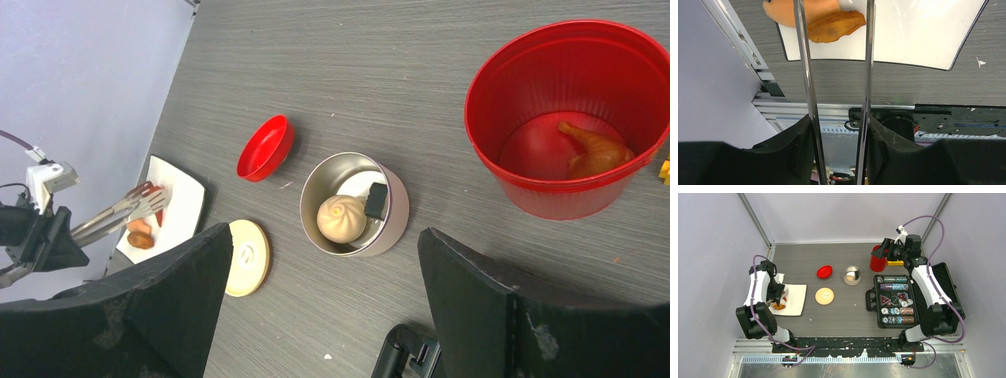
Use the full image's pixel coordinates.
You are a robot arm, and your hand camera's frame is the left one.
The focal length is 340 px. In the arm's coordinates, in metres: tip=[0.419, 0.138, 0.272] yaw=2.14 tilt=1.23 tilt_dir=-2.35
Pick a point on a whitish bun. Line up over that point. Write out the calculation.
Whitish bun: pixel (342, 217)
Where the gripper would land: (456, 269)
Offset right in the image ~ -0.110 m
Offset up in the image ~ 0.061 m
Image right, in the arm's axes = (cos(yaw), sin(yaw)) = (cos(2.14), sin(2.14)) = (-0.539, 0.842)
Image up, in the arm's axes = (-sin(yaw), cos(yaw)) = (-0.842, -0.539)
Move = offset right * image right + offset up * image up = -0.110 * (-0.539, 0.842) + 0.061 * (-0.842, -0.539) = (0.008, -0.125) m
Target = tip + move = (0.419, 0.138) + (0.008, -0.125) = (0.427, 0.013) m
Length of the move = sqrt(0.008**2 + (-0.125)**2) = 0.125 m
Lined up before the move (within 0.02 m)? 0.125 >= 0.02, so no
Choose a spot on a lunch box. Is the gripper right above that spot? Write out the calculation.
Lunch box: pixel (395, 216)
Where the gripper would land: (456, 269)
Offset right in the image ~ -0.045 m
Offset up in the image ~ 0.054 m
Image right, in the arm's axes = (cos(yaw), sin(yaw)) = (cos(2.14), sin(2.14)) = (-0.539, 0.842)
Image up, in the arm's axes = (-sin(yaw), cos(yaw)) = (-0.842, -0.539)
Move = offset right * image right + offset up * image up = -0.045 * (-0.539, 0.842) + 0.054 * (-0.842, -0.539) = (-0.021, -0.067) m
Target = tip + move = (0.419, 0.138) + (-0.021, -0.067) = (0.398, 0.071) m
Length of the move = sqrt((-0.021)**2 + (-0.067)**2) = 0.070 m
Lined up (within 0.02 m)? 0.070 >= 0.02, so no
